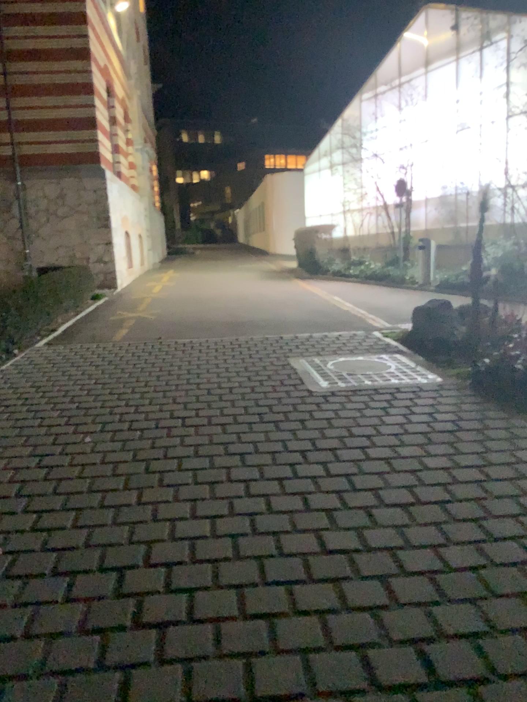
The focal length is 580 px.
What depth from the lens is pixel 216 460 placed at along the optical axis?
363cm

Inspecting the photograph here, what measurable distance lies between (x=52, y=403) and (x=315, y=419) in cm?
226

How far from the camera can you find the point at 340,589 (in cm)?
232

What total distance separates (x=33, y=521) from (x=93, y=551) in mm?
498

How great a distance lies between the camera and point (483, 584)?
2.34 meters

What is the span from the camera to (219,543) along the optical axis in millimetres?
2676

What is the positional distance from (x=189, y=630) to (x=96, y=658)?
0.33 m

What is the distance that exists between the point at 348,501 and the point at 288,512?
342 mm

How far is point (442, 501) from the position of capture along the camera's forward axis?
3021 millimetres

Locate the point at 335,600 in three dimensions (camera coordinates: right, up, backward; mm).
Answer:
(284, -1007, -2250)

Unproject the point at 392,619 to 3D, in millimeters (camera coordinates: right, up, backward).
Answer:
(482, -1025, -2131)

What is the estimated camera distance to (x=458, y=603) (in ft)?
7.28

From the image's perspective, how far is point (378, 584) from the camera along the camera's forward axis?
92.4 inches

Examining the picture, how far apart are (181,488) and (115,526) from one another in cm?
49

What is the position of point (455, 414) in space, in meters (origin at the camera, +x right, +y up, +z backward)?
(1.48, -0.54, -4.40)

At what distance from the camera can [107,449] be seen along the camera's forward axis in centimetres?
385

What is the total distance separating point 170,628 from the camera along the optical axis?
2.11 metres
